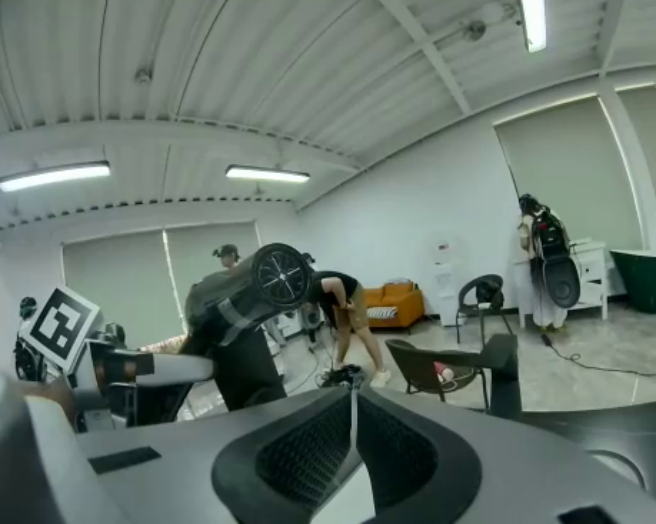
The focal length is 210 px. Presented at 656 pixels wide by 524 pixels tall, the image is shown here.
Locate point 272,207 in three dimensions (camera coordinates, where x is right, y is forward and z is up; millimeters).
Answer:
(-1185, 4535, 1149)

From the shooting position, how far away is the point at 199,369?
0.613 feet

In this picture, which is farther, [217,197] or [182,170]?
[217,197]

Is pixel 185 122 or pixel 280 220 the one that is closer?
pixel 185 122

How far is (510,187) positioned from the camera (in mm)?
2099

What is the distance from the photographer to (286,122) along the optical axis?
2.29 meters

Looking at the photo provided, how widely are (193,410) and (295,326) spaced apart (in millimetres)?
2486

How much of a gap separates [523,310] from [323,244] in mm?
3590

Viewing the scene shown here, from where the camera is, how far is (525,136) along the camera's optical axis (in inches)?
74.66

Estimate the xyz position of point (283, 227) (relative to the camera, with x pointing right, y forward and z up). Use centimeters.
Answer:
(-95.5, 464.8, 73.8)

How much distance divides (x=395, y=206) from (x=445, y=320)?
1.90m

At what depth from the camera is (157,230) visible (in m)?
3.24

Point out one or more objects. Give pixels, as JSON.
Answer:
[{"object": "dryer", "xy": [243, 297]}]

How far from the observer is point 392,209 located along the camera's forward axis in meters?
3.32

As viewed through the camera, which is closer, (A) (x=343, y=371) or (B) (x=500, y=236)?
(A) (x=343, y=371)

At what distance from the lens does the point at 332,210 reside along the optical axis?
4214 mm

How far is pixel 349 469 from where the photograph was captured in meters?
0.29

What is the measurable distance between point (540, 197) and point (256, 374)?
3.50 meters
